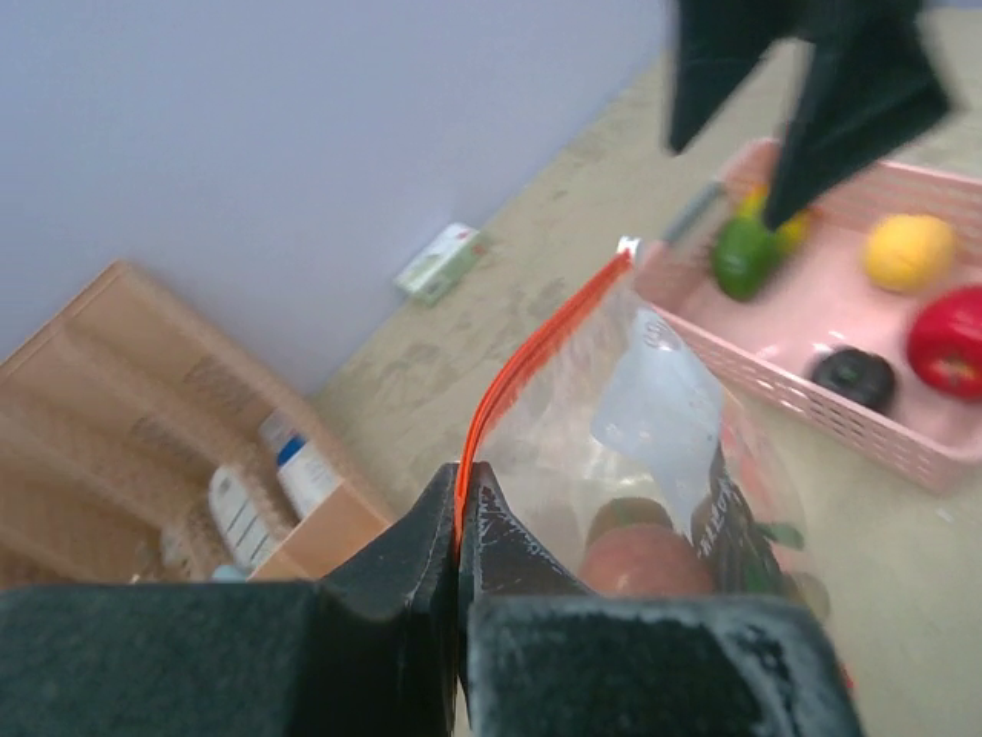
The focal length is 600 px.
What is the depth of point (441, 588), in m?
0.074
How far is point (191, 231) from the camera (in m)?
0.619
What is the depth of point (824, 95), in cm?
22.4
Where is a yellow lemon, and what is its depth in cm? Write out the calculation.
Position in the image: (912, 249)
Endpoints: (910, 215), (910, 292)
Size in the image = 292 - 215 = 77 px
Physical size ≈ 6.0 cm
Distance from the camera = focal length × physical size / size in the image = 600 × 6.0 / 77 = 46.8 cm
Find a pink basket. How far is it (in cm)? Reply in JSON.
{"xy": [806, 318], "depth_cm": 51.9}
